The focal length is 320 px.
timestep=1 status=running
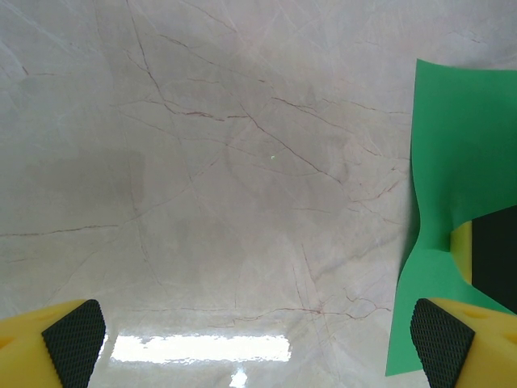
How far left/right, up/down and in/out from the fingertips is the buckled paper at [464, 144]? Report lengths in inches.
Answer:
Right 5.3 in, up 0.5 in and forward 5.0 in.
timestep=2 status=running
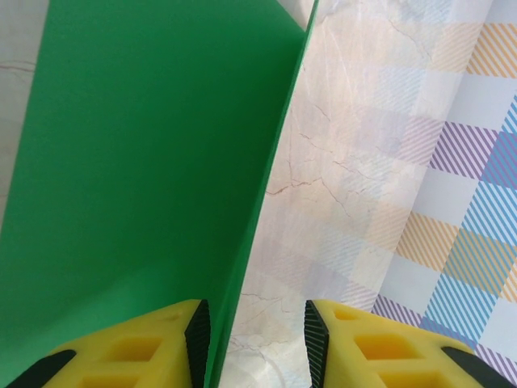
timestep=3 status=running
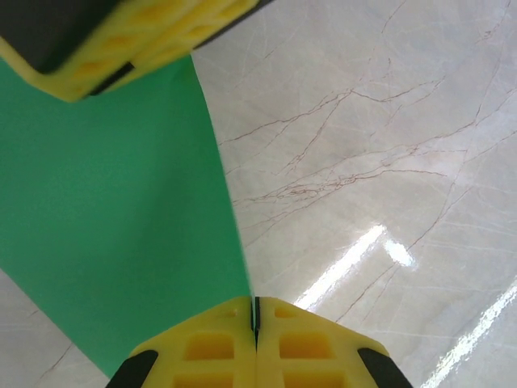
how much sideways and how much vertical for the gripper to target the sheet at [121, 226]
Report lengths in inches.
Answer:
Left 1.9 in and up 0.4 in.
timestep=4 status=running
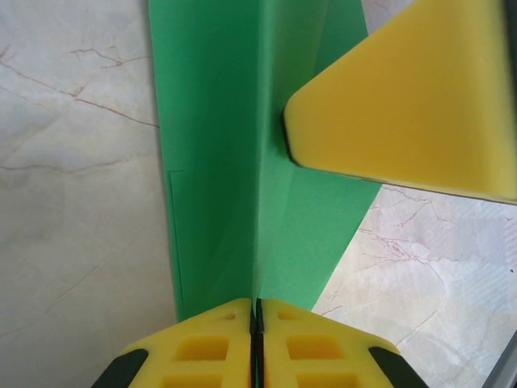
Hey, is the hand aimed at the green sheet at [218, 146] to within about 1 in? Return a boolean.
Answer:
False
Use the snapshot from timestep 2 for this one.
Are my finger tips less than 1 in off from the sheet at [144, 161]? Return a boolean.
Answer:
False
